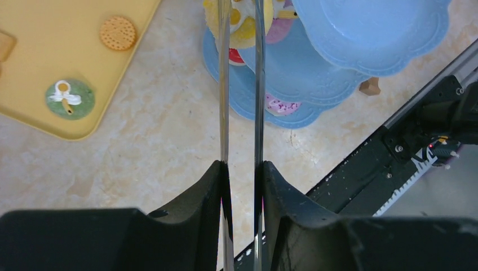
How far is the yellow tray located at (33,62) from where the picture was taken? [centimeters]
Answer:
33.0 centimeters
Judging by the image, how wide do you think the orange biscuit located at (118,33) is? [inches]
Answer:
2.0 inches
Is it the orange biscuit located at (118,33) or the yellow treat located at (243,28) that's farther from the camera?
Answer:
the orange biscuit
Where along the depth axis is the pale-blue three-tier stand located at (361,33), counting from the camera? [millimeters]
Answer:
202 millimeters
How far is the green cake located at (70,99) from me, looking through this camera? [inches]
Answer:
12.3 inches
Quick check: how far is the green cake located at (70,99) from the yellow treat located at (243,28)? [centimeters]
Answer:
26.6 centimeters
